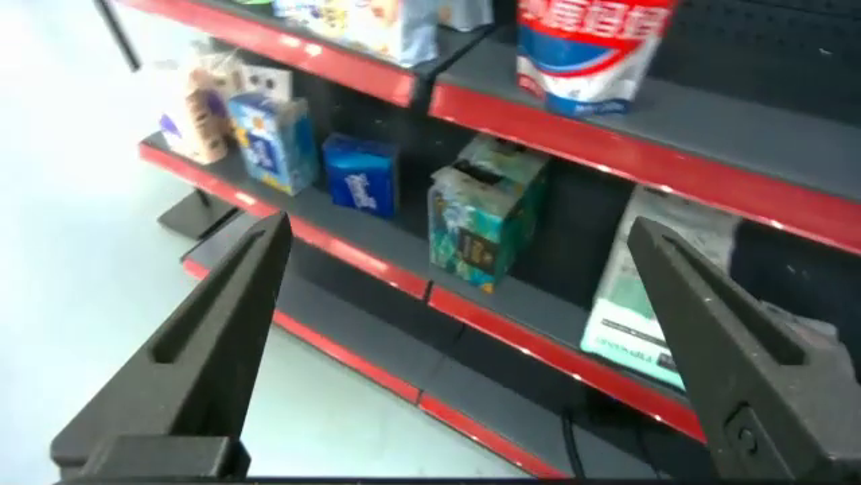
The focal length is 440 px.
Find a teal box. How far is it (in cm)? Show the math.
Pixel: (273, 127)
Opposite edges: (266, 98), (287, 192)
Apparent span = √((287 - 266)² + (192 - 98)²) = 96 px
Real span ≈ 18.8 cm
Depth = focal length × real span / apparent span = 440 × 18.8 / 96 = 86.2 cm
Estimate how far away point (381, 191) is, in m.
0.85
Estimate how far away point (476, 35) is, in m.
0.59
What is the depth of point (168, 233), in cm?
140.9
